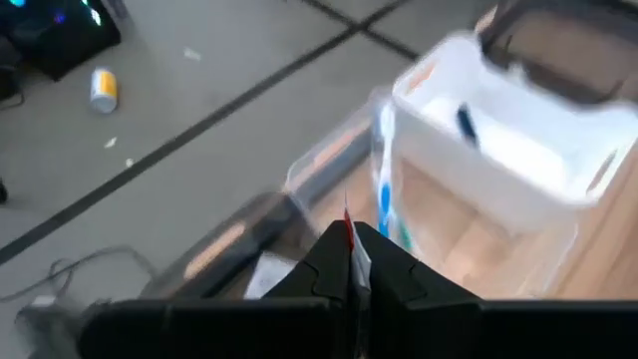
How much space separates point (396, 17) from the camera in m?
1.956

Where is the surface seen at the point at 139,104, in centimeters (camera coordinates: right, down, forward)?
(-92.6, -39.6, 162.4)

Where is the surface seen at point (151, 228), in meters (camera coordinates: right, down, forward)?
(-0.665, 0.181, 1.249)

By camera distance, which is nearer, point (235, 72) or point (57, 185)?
point (57, 185)

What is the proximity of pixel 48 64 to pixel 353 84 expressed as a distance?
1.612 metres

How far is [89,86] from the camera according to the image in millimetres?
1711

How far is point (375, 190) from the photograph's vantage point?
1.106 ft

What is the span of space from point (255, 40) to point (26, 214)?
139.0 centimetres

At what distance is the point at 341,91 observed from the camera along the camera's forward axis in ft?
5.320

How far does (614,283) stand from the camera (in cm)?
28.5

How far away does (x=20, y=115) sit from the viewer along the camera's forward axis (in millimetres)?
1614

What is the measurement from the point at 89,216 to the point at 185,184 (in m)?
0.394

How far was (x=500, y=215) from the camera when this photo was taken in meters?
0.307

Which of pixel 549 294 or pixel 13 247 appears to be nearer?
pixel 549 294

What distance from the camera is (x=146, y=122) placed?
1.558 metres

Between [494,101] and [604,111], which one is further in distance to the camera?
[494,101]

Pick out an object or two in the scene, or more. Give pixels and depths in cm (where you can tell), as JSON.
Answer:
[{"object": "white bin", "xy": [466, 119], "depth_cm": 37.8}, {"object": "clear bin", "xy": [445, 217]}]

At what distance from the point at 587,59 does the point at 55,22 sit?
86.53 inches
